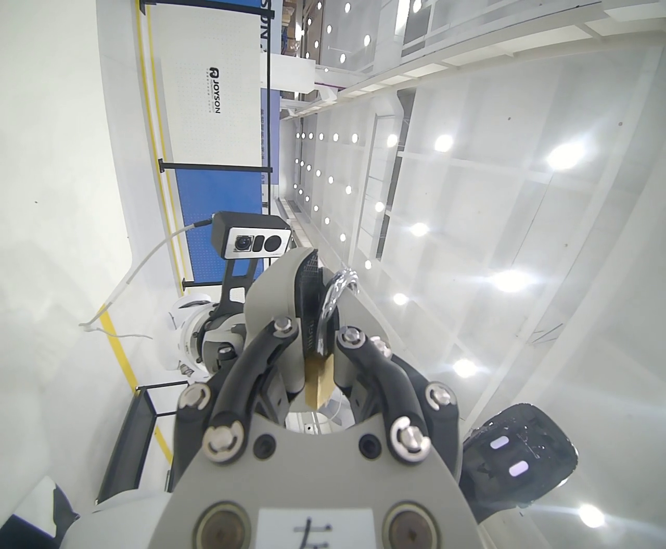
Say the depth of the spot at pixel 75,452.
approx. 1.21 metres
Give me the depth of the spot at pixel 508,269.
approx. 5.44 metres
Would you say the spot at pixel 480,278 or the spot at pixel 520,438 is farther from the camera?
the spot at pixel 480,278
Judging from the image, how far is the spot at pixel 555,247 from the spot at pixel 75,452?
approx. 6.94 metres
what depth is the spot at pixel 90,270 at
approx. 0.40 metres
Need depth of the spot at pixel 489,63 from the camera.
approx. 5.38 metres
